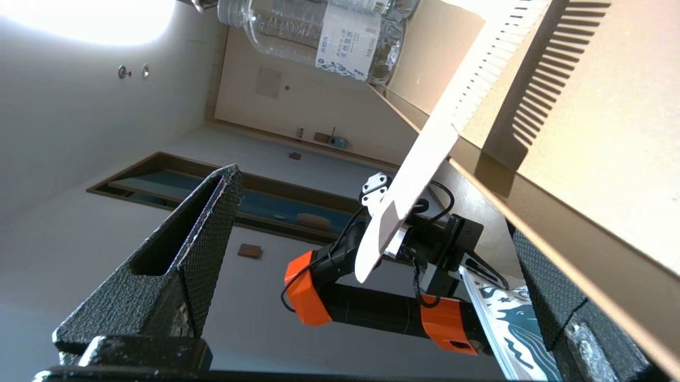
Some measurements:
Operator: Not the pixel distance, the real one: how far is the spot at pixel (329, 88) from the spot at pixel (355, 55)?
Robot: 303.3 cm
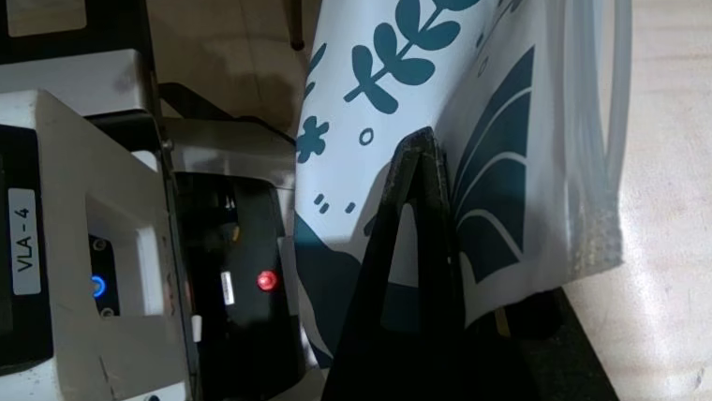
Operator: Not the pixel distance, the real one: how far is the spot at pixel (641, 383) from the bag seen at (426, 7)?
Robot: 23.4 cm
